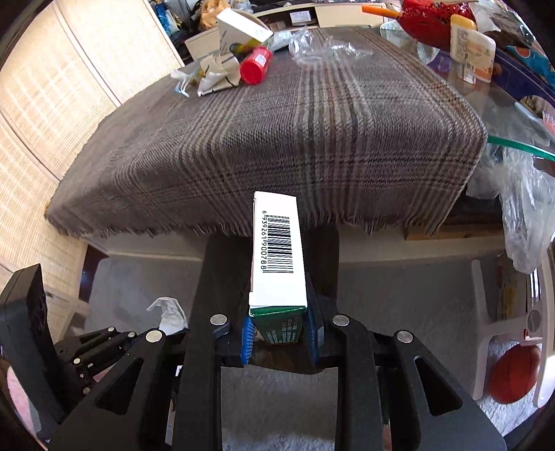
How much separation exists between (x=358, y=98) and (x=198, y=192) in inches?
7.39

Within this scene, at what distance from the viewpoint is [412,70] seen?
0.537ft

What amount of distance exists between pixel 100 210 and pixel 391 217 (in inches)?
17.87

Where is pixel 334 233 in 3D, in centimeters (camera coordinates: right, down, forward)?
(7.4, 0.8, 26.8)

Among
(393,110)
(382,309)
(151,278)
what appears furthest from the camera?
(151,278)

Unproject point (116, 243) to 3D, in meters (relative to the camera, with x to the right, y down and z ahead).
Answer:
(-0.638, 0.063, 0.668)

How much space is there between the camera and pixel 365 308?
402 mm

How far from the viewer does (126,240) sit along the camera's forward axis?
0.658 meters

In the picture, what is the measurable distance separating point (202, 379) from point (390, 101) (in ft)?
0.698

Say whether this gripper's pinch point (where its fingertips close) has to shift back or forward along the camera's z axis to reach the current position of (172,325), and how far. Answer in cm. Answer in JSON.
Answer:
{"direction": "forward", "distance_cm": 2.9}

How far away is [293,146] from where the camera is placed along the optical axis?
158 millimetres

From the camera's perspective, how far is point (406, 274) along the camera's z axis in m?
0.404

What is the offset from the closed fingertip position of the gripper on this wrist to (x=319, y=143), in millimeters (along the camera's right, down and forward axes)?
(31, -101, 23)

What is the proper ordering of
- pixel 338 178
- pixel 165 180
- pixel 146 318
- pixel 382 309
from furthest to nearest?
pixel 146 318
pixel 382 309
pixel 165 180
pixel 338 178

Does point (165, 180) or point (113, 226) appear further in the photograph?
point (113, 226)

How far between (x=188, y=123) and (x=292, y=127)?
0.439 feet

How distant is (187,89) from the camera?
0.964ft

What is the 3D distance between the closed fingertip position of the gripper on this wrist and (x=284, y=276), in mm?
41

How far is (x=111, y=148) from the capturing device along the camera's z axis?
0.288m

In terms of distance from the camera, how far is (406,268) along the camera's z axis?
1.340ft

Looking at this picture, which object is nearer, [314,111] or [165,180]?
[314,111]

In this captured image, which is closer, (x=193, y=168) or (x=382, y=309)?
(x=193, y=168)

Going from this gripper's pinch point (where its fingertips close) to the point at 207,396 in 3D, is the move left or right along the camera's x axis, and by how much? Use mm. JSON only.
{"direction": "left", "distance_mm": 19}

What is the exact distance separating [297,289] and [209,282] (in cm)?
22.6

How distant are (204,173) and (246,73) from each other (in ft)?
0.432

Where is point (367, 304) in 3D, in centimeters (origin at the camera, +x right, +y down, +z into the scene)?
(19.1, 16.2, 40.4)

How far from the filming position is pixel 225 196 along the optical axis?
22.8cm
